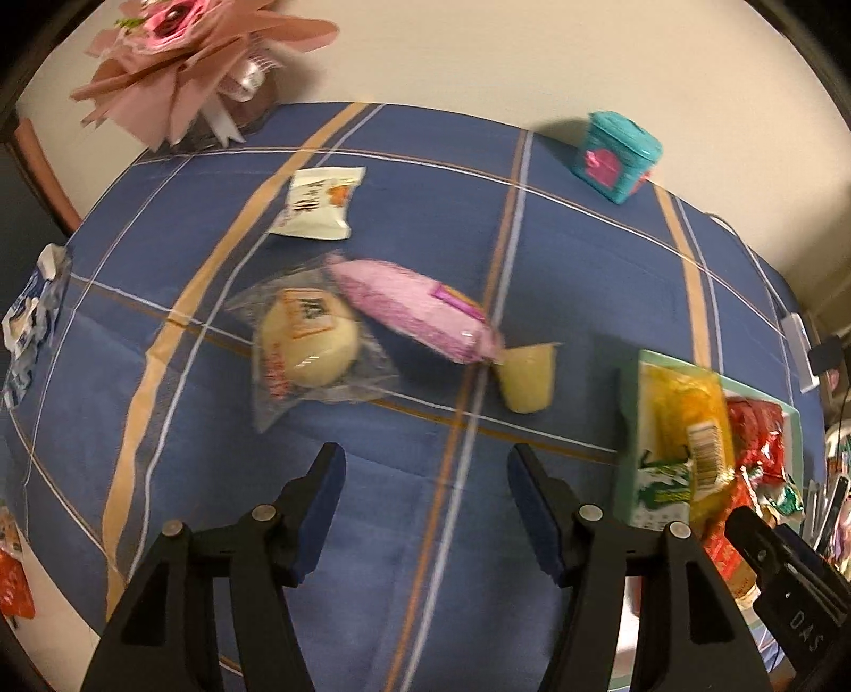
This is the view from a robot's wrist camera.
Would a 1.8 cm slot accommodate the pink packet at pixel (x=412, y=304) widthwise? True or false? False.
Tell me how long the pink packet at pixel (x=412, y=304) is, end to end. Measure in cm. ~10.3 cm.
